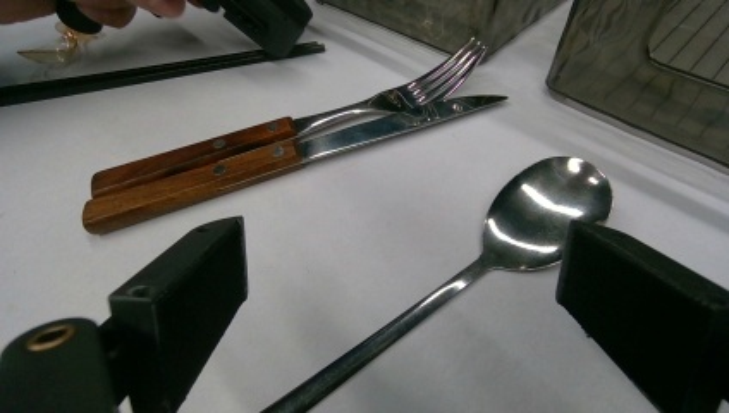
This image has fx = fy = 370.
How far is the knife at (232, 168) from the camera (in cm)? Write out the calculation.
True size ≈ 17.0 cm
Endpoints: (83, 218), (437, 101)
Apparent size = √((437 − 83)² + (218 − 101)²) = 373 px
Distance from the camera = focal length × true size / apparent size = 370 × 17.0 / 373 = 16.9 cm
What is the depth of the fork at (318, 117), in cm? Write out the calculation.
True size ≈ 19.5 cm
Endpoints: (96, 197), (478, 61)
Apparent size = √((478 − 96)² + (197 − 61)²) = 405 px
Distance from the camera = focal length × true size / apparent size = 370 × 19.5 / 405 = 17.8 cm
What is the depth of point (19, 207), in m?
0.180
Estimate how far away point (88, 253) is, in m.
0.159
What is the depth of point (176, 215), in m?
0.167
